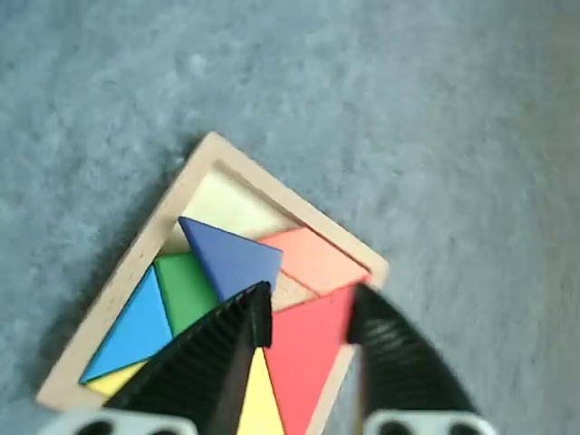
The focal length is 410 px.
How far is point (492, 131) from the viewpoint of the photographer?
289 mm

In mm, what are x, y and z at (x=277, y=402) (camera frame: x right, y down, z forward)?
(-10, 82, 182)

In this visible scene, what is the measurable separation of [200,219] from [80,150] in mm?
51

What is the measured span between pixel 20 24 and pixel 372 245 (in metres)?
0.181

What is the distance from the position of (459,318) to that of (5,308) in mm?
239

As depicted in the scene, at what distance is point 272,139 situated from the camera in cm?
19.4

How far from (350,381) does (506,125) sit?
213mm

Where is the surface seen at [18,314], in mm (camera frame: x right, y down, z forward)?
(-97, 33, 140)

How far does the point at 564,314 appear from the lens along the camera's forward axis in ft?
1.097

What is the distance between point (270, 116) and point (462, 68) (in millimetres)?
154

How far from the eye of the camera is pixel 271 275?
16.9cm

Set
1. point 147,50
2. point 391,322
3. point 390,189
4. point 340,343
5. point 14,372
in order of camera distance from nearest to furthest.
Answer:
point 391,322 < point 14,372 < point 147,50 < point 340,343 < point 390,189

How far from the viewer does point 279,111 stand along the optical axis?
0.197 m

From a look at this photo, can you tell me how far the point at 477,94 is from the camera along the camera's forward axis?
281mm

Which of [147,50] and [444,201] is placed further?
[444,201]

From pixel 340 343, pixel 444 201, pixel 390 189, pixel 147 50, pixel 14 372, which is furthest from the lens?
pixel 444 201

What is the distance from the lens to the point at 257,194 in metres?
0.184

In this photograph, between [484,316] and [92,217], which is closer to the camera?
[92,217]

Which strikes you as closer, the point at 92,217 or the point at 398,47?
the point at 92,217

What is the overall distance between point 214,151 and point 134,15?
0.060 meters

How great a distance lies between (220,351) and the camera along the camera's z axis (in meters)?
0.095

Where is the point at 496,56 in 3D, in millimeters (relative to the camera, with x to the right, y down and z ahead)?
(140, -116, 294)

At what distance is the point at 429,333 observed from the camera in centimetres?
24.8
